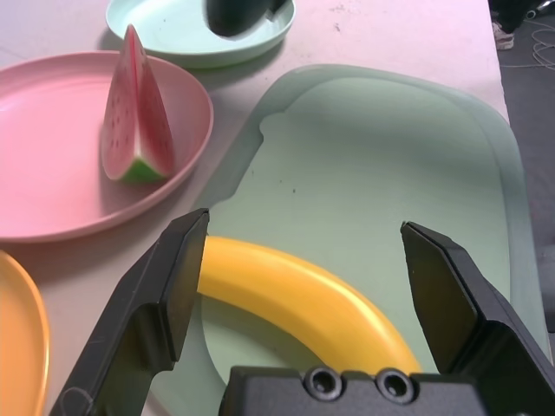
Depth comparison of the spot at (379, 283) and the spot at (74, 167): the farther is the spot at (74, 167).
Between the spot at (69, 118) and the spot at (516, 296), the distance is 34.3 centimetres.
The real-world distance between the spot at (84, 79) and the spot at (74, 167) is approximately 10.0 centimetres.
